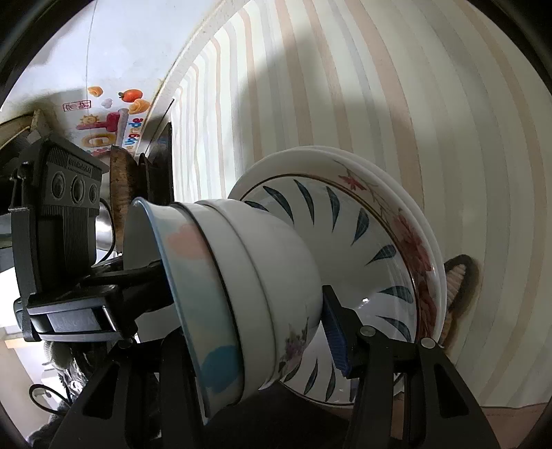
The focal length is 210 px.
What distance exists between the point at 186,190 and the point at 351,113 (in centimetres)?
31.9

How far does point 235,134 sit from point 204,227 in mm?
177

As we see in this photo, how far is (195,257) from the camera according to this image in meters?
0.070

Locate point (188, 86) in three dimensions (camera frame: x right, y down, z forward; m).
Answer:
(-0.172, -0.290, 0.317)

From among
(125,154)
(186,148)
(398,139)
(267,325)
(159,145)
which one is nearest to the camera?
(267,325)

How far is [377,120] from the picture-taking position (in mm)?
108

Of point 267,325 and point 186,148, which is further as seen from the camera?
point 186,148

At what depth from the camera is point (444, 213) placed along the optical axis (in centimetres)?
8.9

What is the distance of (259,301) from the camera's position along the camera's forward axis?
0.077m

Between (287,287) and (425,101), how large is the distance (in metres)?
0.128

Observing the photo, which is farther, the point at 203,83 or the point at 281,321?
the point at 203,83

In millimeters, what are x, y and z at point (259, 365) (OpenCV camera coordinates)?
(-6, 51, 72)

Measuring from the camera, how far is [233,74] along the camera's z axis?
206 mm

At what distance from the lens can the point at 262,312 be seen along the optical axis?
0.247ft

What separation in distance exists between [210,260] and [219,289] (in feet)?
0.038

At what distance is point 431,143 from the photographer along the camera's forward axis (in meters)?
0.087

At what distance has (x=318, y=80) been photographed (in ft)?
0.427

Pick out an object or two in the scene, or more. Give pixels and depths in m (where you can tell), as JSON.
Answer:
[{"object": "blue-leaf bowl", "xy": [359, 224]}, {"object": "wall sticker", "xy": [110, 127], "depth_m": 0.433}, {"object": "blue-rimmed bowl", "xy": [193, 283], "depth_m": 0.064}, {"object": "striped tablecloth", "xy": [431, 103], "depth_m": 0.079}]
